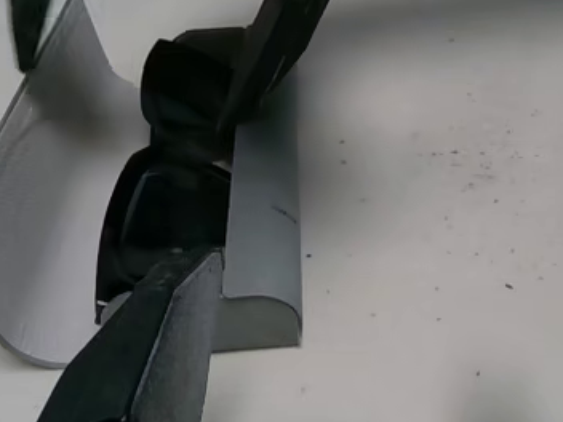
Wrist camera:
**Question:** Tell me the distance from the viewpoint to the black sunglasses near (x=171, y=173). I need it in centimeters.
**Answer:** About 21.5 cm.

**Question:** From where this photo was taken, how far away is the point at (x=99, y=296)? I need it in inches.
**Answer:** About 7.7 in.

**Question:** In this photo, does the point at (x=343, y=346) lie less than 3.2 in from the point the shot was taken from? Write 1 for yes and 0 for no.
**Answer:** 0

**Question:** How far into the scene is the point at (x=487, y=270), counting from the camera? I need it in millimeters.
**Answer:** About 193 mm.

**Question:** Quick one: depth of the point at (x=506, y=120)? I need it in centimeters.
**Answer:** About 24.4 cm.

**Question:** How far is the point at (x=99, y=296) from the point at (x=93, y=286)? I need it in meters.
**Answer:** About 0.019 m.

